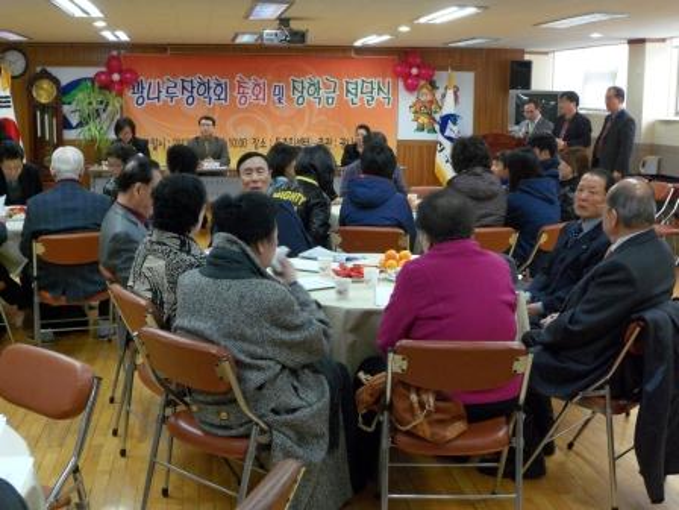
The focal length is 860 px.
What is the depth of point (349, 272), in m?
4.183
